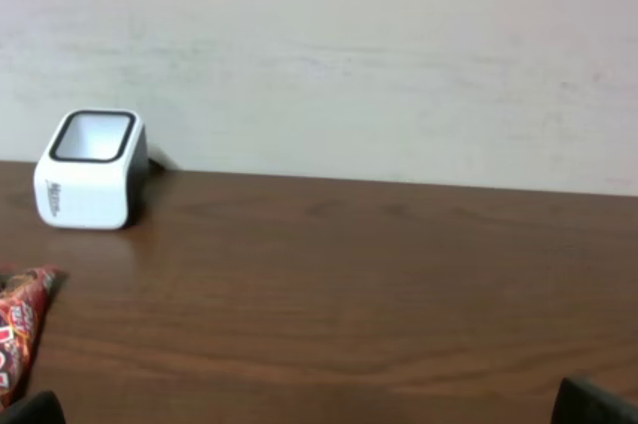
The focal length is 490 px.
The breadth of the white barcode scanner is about 3.6 inches.
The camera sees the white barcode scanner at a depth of 17.9 inches.
